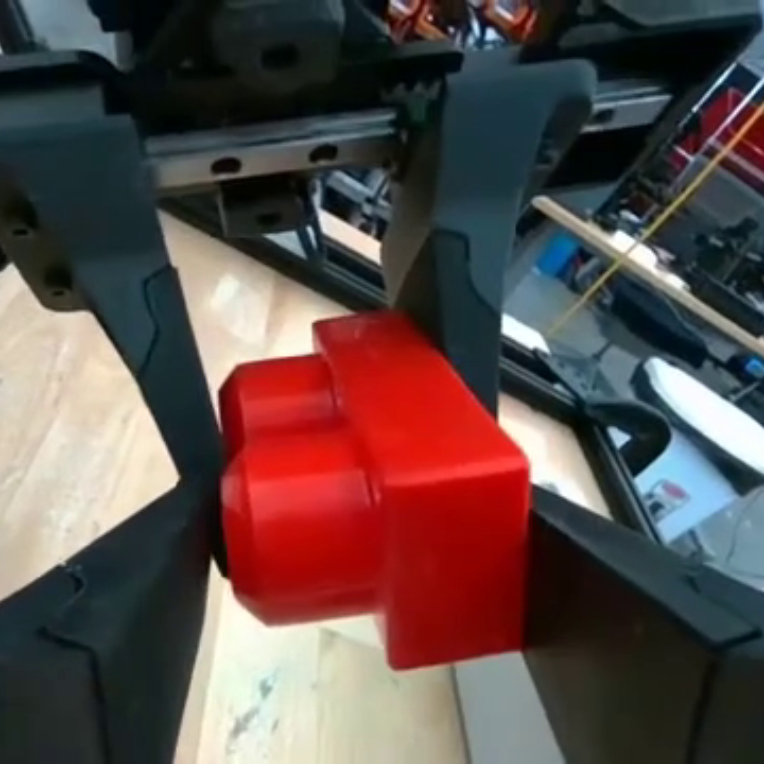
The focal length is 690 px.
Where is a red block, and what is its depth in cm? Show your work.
Position in the image: (374, 484)
Endpoints: (223, 493), (528, 487)
Apparent size = sqrt((528 - 223)^2 + (493 - 487)^2) = 305 px
Real size: about 4.0 cm
Depth = focal length * real size / apparent size = 690 * 4.0 / 305 = 9.0 cm
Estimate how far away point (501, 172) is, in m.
0.12
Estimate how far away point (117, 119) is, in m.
0.11
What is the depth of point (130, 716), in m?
0.07
